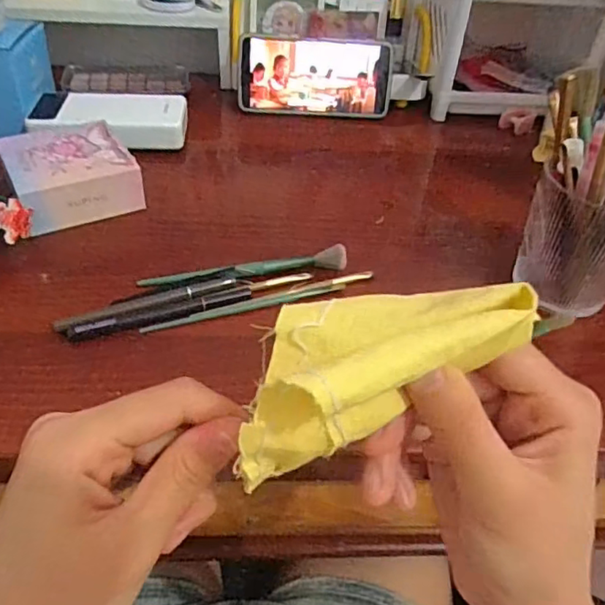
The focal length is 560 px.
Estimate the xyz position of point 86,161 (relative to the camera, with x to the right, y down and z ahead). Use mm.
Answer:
(-175, -114, 456)

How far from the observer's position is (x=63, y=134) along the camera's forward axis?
48.8 centimetres

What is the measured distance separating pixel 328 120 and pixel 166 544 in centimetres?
55.7

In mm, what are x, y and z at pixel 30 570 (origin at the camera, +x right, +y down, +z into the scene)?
(-85, 84, 176)

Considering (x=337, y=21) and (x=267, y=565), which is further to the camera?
(x=337, y=21)

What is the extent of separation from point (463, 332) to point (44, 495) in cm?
13.8

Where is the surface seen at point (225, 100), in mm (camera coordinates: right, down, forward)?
(-92, -241, 672)

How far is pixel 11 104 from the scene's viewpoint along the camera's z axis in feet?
1.713

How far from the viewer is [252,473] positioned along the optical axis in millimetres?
177

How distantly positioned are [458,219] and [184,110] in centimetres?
36.0

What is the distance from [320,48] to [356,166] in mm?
146

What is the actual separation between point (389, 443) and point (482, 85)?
2.048ft

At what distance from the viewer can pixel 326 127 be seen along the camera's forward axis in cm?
66.3

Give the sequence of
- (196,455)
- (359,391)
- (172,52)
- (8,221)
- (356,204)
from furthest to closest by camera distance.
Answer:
(356,204) → (172,52) → (8,221) → (196,455) → (359,391)

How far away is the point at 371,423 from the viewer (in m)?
0.180

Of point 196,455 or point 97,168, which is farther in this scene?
point 97,168

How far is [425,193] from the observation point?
27.97 inches

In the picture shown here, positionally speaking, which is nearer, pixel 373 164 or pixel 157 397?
pixel 157 397

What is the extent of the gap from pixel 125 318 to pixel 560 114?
1.042 feet

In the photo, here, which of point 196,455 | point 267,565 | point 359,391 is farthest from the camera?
point 267,565

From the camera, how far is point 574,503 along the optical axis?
19.2 centimetres

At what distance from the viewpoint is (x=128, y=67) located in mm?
668

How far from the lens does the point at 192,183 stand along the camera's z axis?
545mm
